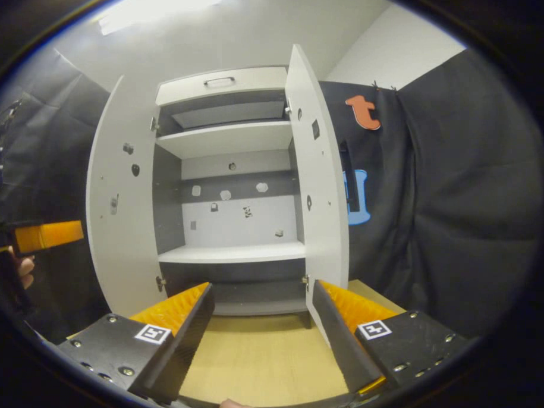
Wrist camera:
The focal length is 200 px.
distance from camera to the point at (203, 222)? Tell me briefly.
That's 77.4 cm.
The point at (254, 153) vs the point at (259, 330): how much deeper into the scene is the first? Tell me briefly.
By about 26.6 cm.
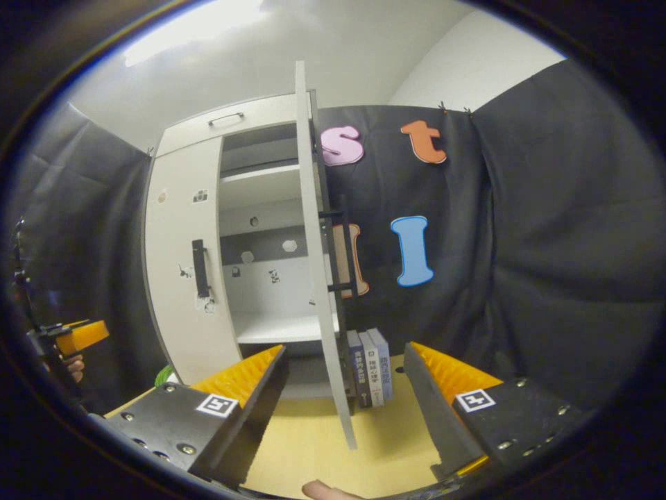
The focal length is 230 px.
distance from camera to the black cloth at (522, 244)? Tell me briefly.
That's 63.2 cm.
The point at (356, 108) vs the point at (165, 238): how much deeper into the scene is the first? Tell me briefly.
By about 46.0 cm.
